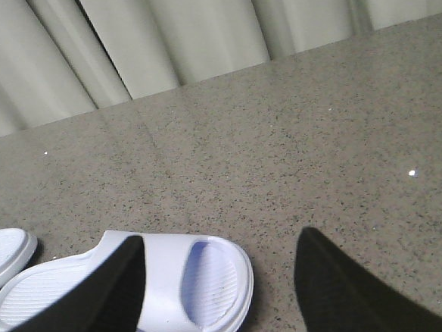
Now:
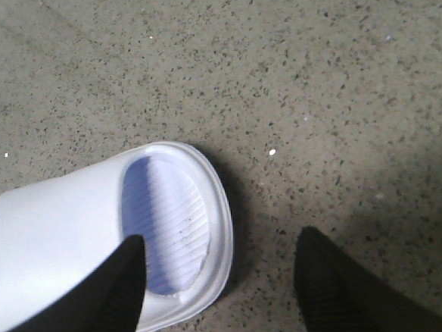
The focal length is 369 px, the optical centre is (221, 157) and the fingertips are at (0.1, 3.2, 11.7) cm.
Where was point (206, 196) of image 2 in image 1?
[240, 275]
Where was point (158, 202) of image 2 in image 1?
[203, 273]
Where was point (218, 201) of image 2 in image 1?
[247, 279]
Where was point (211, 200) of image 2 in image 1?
[243, 279]
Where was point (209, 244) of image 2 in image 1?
[233, 303]
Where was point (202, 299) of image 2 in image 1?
out of view
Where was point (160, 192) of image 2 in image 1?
[207, 267]
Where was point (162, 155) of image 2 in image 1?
[218, 244]
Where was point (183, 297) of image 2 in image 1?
[205, 330]
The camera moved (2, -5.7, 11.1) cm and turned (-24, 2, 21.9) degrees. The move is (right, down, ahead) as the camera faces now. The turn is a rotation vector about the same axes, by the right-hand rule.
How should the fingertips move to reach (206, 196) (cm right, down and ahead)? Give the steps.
In image 1: (240, 275)
Lens distortion: small
Without the rotation = (240, 275) rotated by (24, -2, -21.9) degrees = (239, 108)
Shift in y = 108 − 196 = -88 px
Pixels from centre = 108 − 157 = -49 px
Depth = (focal length × move down − pixels from centre × move ahead) ÷ shift = (369 × (-5.7) − (-49) × 11.1) ÷ (-88) = (-2103.3 − (-543.9)) ÷ (-88) = -1559.4 ÷ (-88) = 17.7 cm
Right of the camera = (x − centre x) × depth ÷ focal length = (206 − 221) × 17.7 ÷ 369 = -0.7 cm
Down from the camera = (y − centre y) × depth ÷ focal length = (196 − 157) × 17.7 ÷ 369 = 1.9 cm
From the fingertips = (right, down, depth) − fingertips = (-0.7, 1.9, 17.7) − (0.1, 3.2, 11.7) = (-0.8, -1.3, 6.0) cm
Between the fingers? no
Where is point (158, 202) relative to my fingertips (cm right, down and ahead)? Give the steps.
In image 1: (203, 273)
Lens distortion: small
Without the rotation = (203, 273) rotated by (24, -2, -21.9) degrees = (205, 119)
Shift in y = 119 − 202 = -83 px
Pixels from centre = 119 − 157 = -38 px
Depth = (focal length × move down − pixels from centre × move ahead) ÷ shift = (369 × (-5.7) − (-38) × 11.1) ÷ (-83) = (-2103.3 − (-421.8)) ÷ (-83) = -1681.5 ÷ (-83) = 20.3 cm
Right of the camera = (x − centre x) × depth ÷ focal length = (158 − 221) × 20.3 ÷ 369 = -3.5 cm
Down from the camera = (y − centre y) × depth ÷ focal length = (202 − 157) × 20.3 ÷ 369 = 2.5 cm
From the fingertips = (right, down, depth) − fingertips = (-3.5, 2.5, 20.3) − (0.1, 3.2, 11.7) = (-3.6, -0.7, 8.6) cm
Between the fingers? no
